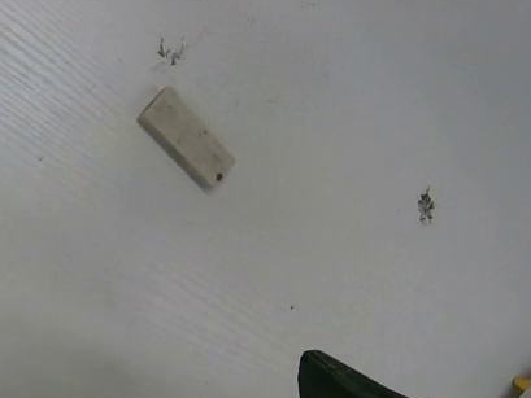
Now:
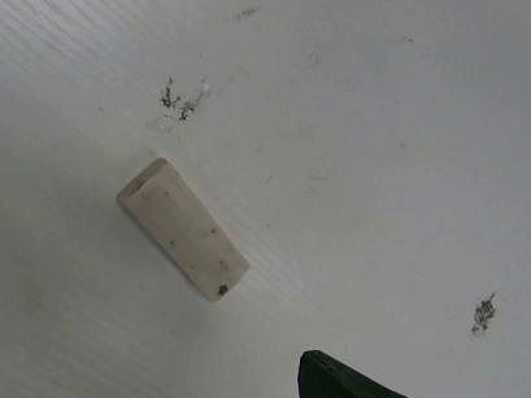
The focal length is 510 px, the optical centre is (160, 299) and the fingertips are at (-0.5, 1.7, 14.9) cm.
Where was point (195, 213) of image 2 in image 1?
[191, 120]
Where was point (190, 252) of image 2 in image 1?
[191, 148]
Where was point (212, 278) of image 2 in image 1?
[210, 167]
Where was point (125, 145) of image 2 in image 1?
[137, 83]
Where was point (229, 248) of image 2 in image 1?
[218, 145]
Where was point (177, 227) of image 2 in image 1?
[180, 130]
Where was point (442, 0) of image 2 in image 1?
out of view
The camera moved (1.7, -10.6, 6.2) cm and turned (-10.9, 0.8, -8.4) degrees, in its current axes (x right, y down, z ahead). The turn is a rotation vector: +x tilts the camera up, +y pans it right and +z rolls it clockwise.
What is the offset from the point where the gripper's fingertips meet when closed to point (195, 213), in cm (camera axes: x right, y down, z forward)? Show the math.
Same point in image 1: (191, 120)
Lens distortion: small
Corrected for the turn = (191, 120) rotated by (10.9, -0.8, 8.4) degrees = (222, 9)
Parallax in y = 9 - 213 = -204 px
Pixels from centre = 9 - 299 = -290 px
Depth = (focal length * move down - pixels from centre * move ahead) / parallax = (510 * (-10.6) - (-290) * 6.2) / (-204) = (-5406 - (-1798)) / (-204) = -3608 / (-204) = 17.7 cm
Right of the camera = (x - centre x) * depth / focal length = (195 - 160) * 17.7 / 510 = 1.2 cm
Down from the camera = (y - centre y) * depth / focal length = (213 - 299) * 17.7 / 510 = -3.0 cm
From the fingertips = (right, down, depth) - fingertips = (1.2, -3.0, 17.7) - (-0.5, 1.7, 14.9) = (1.7, -4.7, 2.8) cm
Is that point where the fingertips would close? no
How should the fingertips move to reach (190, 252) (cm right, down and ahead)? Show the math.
Same point in image 1: (191, 148)
Lens distortion: small
Corrected for the turn = (191, 148) rotated by (10.9, -0.8, 8.4) degrees = (217, 42)
Parallax in y = 42 - 252 = -210 px
Pixels from centre = 42 - 299 = -257 px
Depth = (focal length * move down - pixels from centre * move ahead) / parallax = (510 * (-10.6) - (-257) * 6.2) / (-210) = (-5406 - (-1593.4)) / (-210) = -3812.6 / (-210) = 18.2 cm
Right of the camera = (x - centre x) * depth / focal length = (190 - 160) * 18.2 / 510 = 1.1 cm
Down from the camera = (y - centre y) * depth / focal length = (252 - 299) * 18.2 / 510 = -1.7 cm
From the fingertips = (right, down, depth) - fingertips = (1.1, -1.7, 18.2) - (-0.5, 1.7, 14.9) = (1.6, -3.4, 3.3) cm
Is that point where the fingertips would close? no
